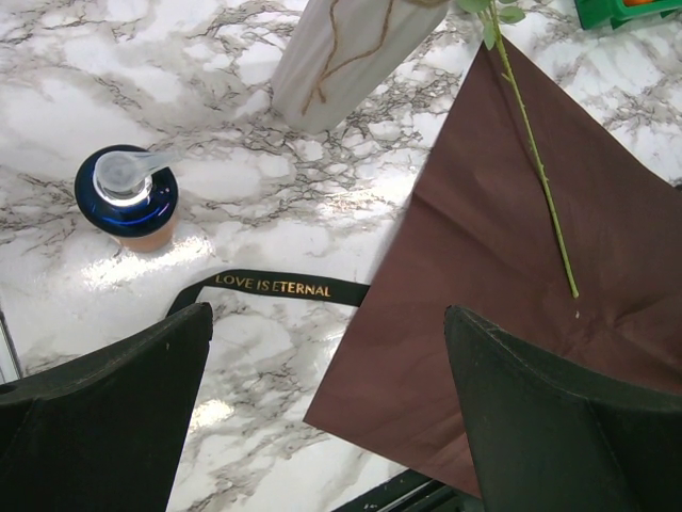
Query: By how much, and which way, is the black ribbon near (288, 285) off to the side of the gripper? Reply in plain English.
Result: The left-right offset of the black ribbon near (288, 285) with respect to the end effector is 4.9 cm left.
